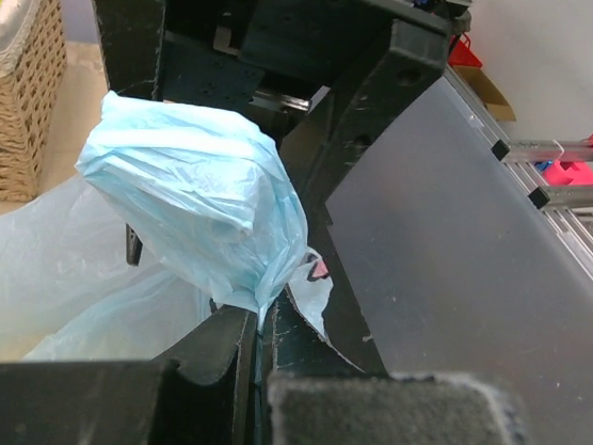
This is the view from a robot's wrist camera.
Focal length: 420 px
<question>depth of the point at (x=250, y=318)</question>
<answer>About 0.100 meters</answer>
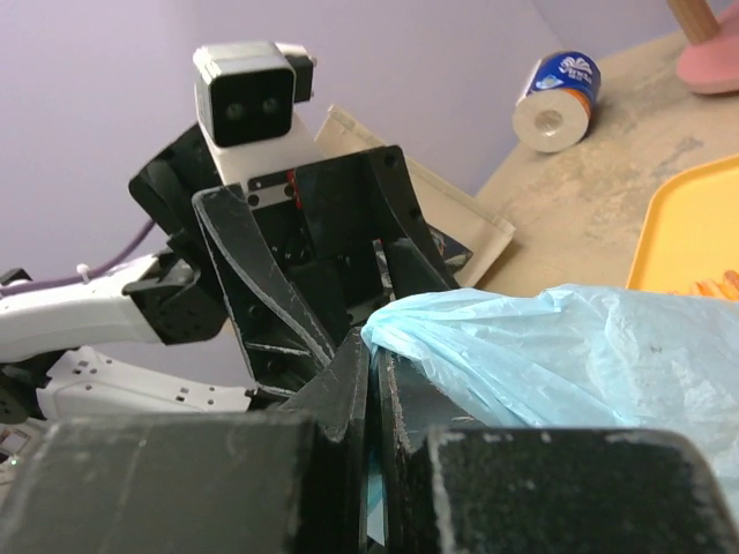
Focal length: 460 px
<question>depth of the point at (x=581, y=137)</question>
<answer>About 0.641 meters</answer>
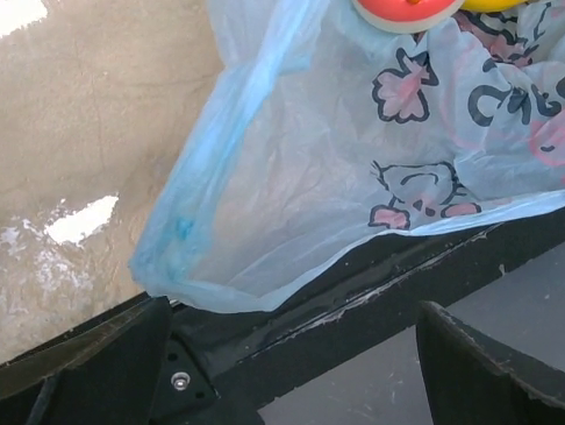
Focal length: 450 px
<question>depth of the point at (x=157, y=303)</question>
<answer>About 0.141 meters</answer>
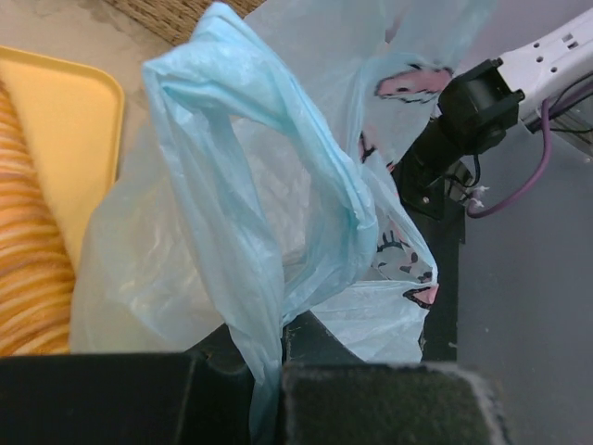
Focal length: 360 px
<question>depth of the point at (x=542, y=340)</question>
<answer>About 0.468 meters</answer>
